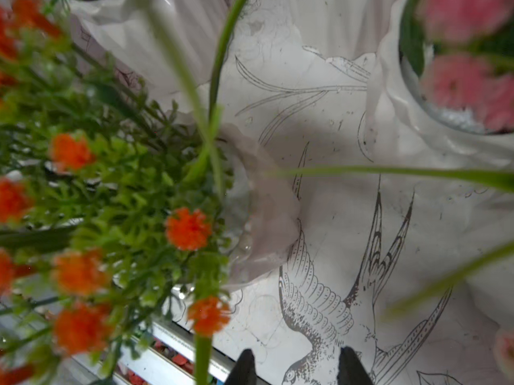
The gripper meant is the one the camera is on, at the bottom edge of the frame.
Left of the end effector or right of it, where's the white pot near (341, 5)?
right
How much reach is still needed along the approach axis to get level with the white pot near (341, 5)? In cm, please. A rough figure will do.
13 cm
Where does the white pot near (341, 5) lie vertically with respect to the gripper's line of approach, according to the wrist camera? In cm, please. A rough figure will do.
up 12 cm
